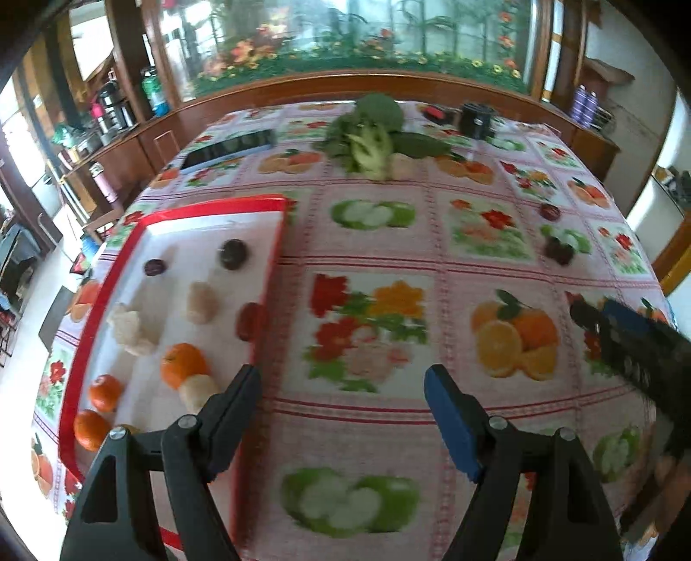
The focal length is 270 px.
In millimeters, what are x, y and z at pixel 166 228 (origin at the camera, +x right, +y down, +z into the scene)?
(-213, -84, 263)

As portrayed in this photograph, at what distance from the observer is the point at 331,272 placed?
0.219 metres

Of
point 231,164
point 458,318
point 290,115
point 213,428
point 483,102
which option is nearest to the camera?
point 213,428

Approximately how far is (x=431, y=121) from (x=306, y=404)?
506mm

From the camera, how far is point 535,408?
0.145 meters

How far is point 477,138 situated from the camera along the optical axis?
362 millimetres

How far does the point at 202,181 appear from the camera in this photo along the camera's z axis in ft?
1.078

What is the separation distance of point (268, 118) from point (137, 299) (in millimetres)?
429

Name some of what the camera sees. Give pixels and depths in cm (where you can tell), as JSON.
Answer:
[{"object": "black jar", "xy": [475, 117], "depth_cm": 33.1}, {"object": "red-rimmed white tray", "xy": [276, 242]}, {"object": "dark tablet", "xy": [228, 149], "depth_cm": 35.9}]

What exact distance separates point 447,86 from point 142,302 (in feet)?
4.231

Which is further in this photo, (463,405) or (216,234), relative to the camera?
(216,234)

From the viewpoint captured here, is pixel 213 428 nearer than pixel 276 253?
Yes

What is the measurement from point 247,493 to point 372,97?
0.472m

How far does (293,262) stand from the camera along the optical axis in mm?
228

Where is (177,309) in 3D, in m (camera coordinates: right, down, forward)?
(-0.148, 0.011, 0.206)

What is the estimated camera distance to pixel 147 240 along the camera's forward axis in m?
0.261

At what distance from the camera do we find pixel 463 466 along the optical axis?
0.067 m

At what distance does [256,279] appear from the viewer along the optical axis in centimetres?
21.8
